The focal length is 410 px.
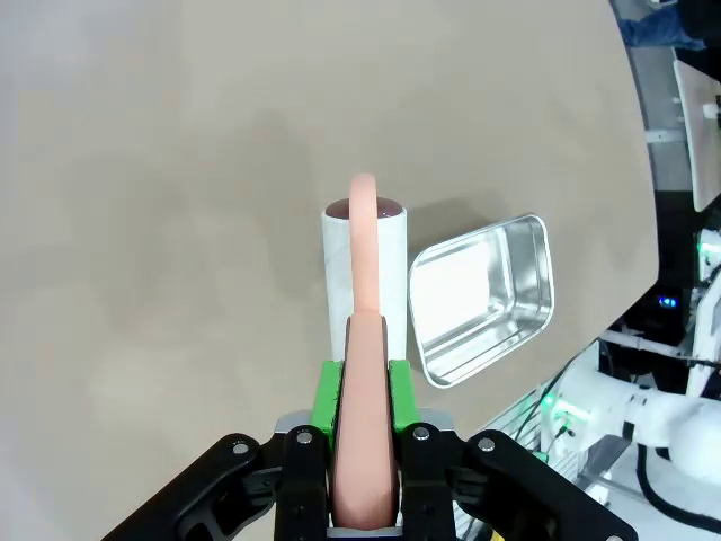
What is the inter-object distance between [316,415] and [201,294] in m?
0.20

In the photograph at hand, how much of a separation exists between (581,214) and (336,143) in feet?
1.27

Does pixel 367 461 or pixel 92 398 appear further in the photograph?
pixel 92 398

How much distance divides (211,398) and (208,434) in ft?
0.11

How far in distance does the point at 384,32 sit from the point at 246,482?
1.257ft

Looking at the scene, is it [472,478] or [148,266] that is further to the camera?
[148,266]

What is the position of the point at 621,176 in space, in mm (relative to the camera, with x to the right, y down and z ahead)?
(445, -170, 584)

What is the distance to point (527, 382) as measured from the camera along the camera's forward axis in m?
0.49

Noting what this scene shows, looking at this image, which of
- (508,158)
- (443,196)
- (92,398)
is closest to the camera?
(92,398)

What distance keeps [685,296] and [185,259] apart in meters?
2.07

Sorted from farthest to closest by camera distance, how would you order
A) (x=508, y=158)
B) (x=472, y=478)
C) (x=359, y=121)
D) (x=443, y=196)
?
(x=508, y=158)
(x=443, y=196)
(x=359, y=121)
(x=472, y=478)

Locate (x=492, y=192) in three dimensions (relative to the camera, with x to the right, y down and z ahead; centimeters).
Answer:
(14.6, -9.2, 42.7)

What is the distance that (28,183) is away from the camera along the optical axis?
218 mm

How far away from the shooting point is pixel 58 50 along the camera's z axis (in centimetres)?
21.2

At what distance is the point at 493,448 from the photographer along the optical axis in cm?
10.1

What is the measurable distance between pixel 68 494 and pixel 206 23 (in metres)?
0.40

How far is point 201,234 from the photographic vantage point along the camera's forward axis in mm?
287

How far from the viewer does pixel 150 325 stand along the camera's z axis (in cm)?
27.4

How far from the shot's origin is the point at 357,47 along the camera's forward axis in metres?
0.33

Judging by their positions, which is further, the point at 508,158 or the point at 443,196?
the point at 508,158

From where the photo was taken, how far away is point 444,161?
390mm

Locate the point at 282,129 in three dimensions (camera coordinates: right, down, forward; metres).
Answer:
(-0.062, -0.117, 0.308)

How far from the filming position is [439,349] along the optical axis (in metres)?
0.40
